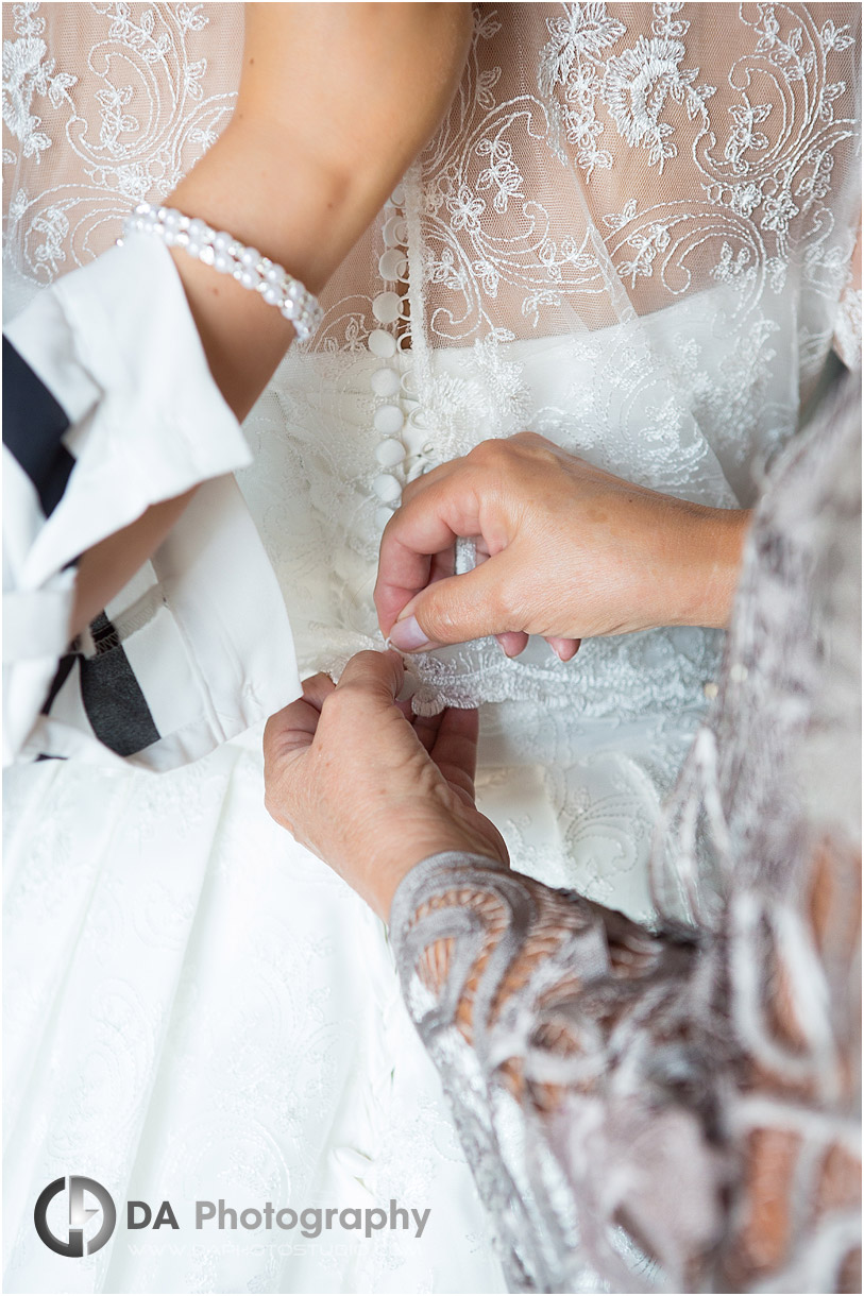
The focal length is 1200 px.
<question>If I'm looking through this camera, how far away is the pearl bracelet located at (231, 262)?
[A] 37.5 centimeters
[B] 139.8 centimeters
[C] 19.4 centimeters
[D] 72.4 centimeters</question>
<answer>A</answer>
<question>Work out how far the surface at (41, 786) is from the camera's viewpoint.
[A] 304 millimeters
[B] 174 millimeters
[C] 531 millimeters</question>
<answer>C</answer>
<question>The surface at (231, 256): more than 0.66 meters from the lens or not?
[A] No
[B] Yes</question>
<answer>A</answer>
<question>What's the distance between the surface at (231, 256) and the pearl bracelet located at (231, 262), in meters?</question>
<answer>0.002 meters</answer>
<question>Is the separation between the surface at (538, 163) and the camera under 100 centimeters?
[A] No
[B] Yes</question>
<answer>B</answer>
